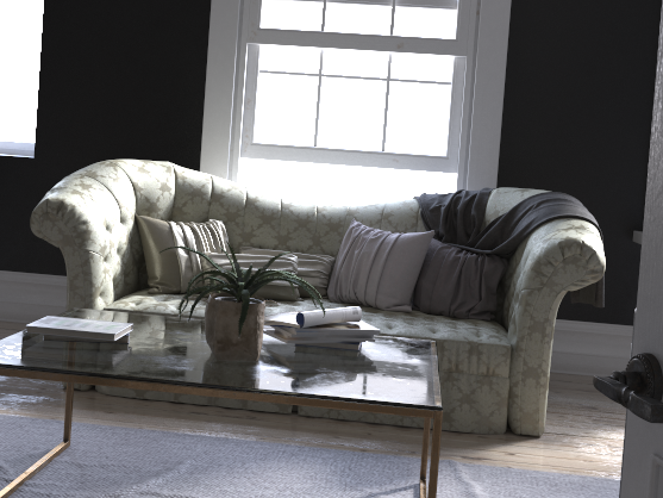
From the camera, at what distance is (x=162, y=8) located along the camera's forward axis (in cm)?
666

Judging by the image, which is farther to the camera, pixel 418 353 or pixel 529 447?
pixel 529 447

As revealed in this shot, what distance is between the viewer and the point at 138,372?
316 centimetres

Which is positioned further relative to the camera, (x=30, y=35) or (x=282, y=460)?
(x=30, y=35)

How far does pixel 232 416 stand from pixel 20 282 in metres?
2.53

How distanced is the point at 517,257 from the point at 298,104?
1892mm

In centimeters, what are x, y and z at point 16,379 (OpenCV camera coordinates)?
(-160, 66, 533)

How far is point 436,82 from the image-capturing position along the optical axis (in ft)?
21.4

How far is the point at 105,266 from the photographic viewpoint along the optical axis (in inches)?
209

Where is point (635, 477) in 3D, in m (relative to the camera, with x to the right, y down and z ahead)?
(0.41, 0.31, 1.46)

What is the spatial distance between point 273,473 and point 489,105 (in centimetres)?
310

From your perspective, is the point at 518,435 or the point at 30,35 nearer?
the point at 518,435

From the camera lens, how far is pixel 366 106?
658 cm

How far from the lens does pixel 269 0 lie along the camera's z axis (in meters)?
6.52

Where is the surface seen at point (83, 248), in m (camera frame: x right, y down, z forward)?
(-1.21, 0.00, 5.14)

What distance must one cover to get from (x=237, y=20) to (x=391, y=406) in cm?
399

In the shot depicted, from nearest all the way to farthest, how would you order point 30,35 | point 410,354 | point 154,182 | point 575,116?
point 410,354 < point 154,182 < point 575,116 < point 30,35

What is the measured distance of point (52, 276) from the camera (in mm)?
6865

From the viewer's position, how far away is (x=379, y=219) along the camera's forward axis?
602 centimetres

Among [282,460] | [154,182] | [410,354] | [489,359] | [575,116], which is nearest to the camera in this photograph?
[410,354]

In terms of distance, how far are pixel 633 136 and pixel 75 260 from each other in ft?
11.4

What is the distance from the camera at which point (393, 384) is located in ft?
10.8

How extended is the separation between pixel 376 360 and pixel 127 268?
7.82 ft
